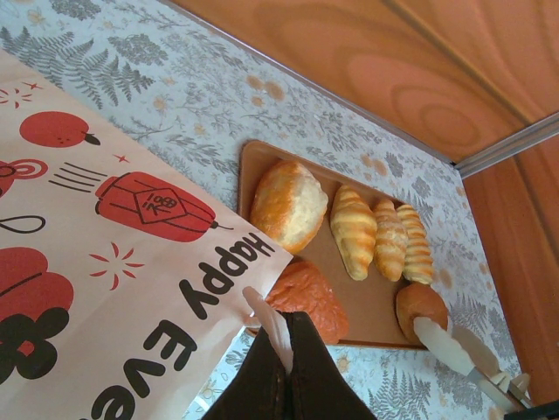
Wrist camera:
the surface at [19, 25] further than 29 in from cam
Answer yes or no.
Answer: No.
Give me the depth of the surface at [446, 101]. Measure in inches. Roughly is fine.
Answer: ~30 in.
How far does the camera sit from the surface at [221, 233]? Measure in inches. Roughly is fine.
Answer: ~7 in.
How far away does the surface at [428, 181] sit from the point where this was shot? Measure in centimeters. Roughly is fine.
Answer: ~78 cm.
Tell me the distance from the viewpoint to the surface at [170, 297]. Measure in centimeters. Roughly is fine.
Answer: ~14 cm.
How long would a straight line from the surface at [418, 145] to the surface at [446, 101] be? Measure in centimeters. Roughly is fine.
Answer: ~12 cm.
